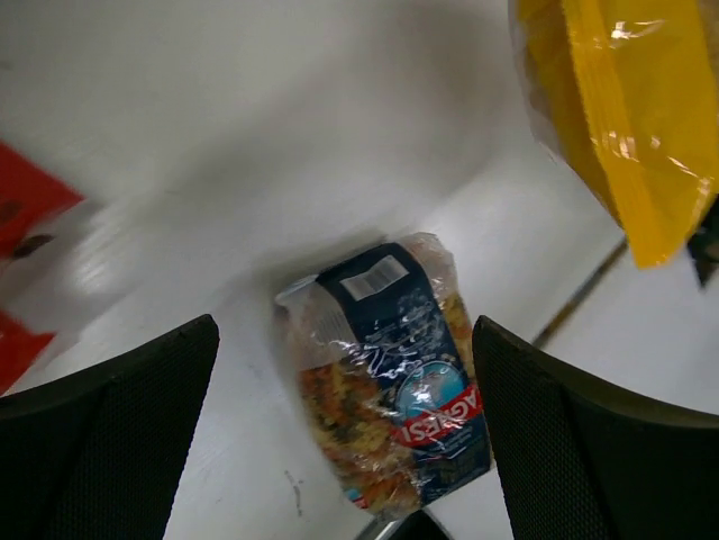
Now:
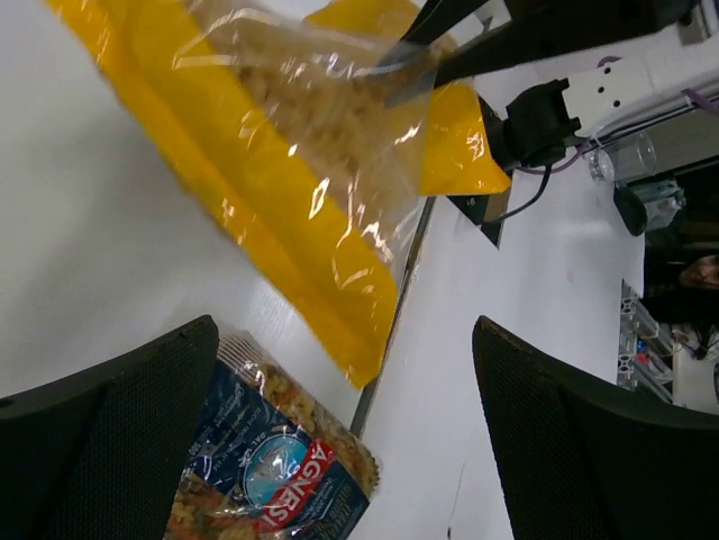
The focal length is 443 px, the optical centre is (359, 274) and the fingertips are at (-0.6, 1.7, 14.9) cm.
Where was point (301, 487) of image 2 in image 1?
[444, 421]
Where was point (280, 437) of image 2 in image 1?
[446, 365]
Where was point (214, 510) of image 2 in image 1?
[364, 399]
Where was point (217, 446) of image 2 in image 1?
[393, 344]
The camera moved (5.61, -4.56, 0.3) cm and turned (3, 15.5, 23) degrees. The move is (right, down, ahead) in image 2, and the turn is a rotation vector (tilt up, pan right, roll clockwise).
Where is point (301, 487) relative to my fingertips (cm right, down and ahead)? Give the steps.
Same point in image 1: (444, 421)
Lens distortion: small
Without the rotation = (444, 421) rotated by (-3, -15.5, -23) degrees = (381, 421)
Disparity in x = 381 - 301 = 80 px
Pixels from centre = 381 - 359 = 22 px
Depth = (focal length * move right - pixels from centre * move ahead) / disparity = (443 * 5.61 - 22 * 0.3) / 80 = (2485.23 - 6.6) / 80 = 2478.63 / 80 = 31.0 cm
Right of the camera ~ -4.1 cm
Down from the camera ~ 15.1 cm
From the fingertips = (right, down, depth) - fingertips = (-4.1, 15.1, 31.0) - (-0.6, 1.7, 14.9) = (-3.5, 13.4, 16.1) cm
If I closed now, would that point be between the fingertips? no
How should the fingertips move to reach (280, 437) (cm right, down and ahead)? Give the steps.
Same point in image 1: (446, 365)
Lens distortion: small
Without the rotation = (446, 365) rotated by (-3, -15.5, -23) degrees = (361, 369)
Disparity in x = 361 - 280 = 81 px
Pixels from centre = 361 - 359 = 2 px
Depth = (focal length * move right - pixels from centre * move ahead) / disparity = (443 * 5.61 - 2 * 0.3) / 81 = (2485.23 - 0.6) / 81 = 2484.63 / 81 = 30.7 cm
Right of the camera = (x - centre x) * depth / focal length = (280 - 359) * 30.7 / 443 = -5.5 cm
Down from the camera = (y - centre y) * depth / focal length = (437 - 274) * 30.7 / 443 = 11.3 cm
From the fingertips = (right, down, depth) - fingertips = (-5.5, 11.3, 30.7) - (-0.6, 1.7, 14.9) = (-4.9, 9.6, 15.8) cm
If I closed now, would that point be between the fingertips? no
